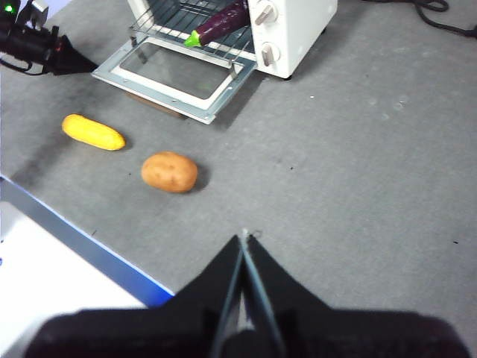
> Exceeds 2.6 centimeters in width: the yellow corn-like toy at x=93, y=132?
yep
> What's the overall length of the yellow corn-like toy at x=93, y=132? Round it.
roughly 13 centimeters
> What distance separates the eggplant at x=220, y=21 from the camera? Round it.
roughly 58 centimeters
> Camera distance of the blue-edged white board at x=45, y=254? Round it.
roughly 53 centimeters
